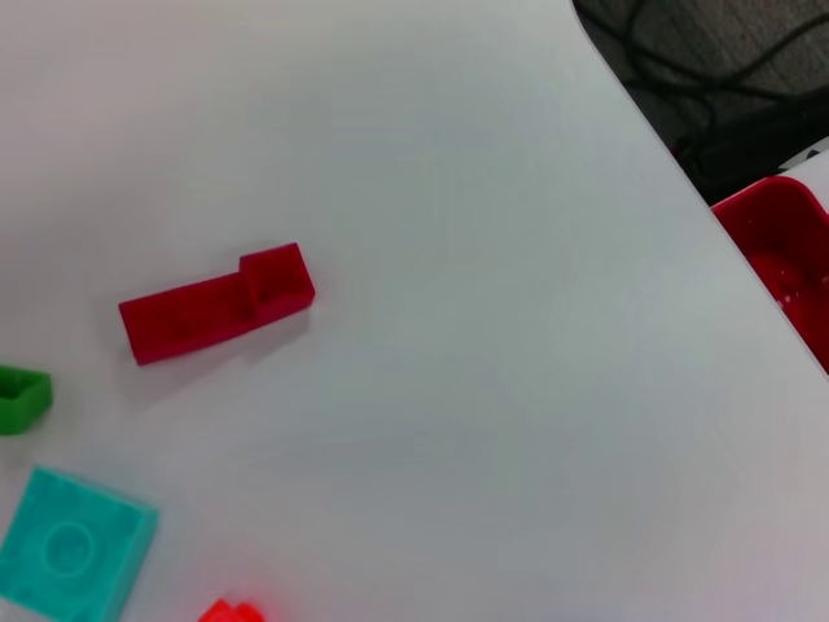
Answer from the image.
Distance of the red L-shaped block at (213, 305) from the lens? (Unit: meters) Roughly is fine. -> 0.21 m
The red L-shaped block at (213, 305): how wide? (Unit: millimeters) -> 17 mm
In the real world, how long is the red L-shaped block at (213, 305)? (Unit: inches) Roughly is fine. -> 2 in
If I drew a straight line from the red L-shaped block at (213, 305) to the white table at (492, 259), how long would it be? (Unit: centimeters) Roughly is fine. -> 8 cm
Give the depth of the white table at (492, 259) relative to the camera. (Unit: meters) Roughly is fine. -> 0.21 m
